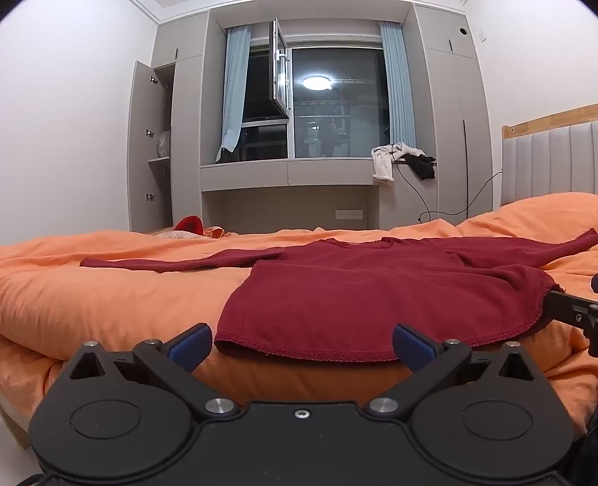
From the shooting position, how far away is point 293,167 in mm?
1967

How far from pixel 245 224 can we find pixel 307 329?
95.57 inches

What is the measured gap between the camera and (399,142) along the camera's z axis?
208.8cm

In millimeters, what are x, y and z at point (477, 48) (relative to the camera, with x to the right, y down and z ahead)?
(1531, -1872, 1579)

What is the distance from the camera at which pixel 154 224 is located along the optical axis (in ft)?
7.05

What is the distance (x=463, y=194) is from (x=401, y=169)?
556 millimetres

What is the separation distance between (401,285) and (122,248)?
0.67 meters

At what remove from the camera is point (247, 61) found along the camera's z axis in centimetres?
218.6

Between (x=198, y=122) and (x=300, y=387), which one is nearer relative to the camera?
(x=300, y=387)

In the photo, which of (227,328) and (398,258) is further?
(398,258)

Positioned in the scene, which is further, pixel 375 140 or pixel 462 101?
pixel 375 140

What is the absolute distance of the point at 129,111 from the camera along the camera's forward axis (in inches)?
65.69

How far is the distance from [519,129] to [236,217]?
95.74 inches

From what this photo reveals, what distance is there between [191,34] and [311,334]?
272.7 cm

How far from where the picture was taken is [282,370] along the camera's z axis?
0.810 feet

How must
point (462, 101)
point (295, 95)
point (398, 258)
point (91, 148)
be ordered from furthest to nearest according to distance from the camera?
point (295, 95), point (462, 101), point (91, 148), point (398, 258)

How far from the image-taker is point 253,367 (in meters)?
0.25

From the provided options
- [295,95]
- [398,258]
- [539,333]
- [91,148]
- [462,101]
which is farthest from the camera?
[295,95]

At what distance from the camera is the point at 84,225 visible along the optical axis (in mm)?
1399

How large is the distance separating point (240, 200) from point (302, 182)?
80.4cm

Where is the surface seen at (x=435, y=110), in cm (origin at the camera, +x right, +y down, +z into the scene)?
(102.4, -116.7, 180.4)

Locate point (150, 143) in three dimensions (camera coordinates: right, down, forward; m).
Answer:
(-1.319, -0.989, 1.985)

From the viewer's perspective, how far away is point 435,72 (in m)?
1.73
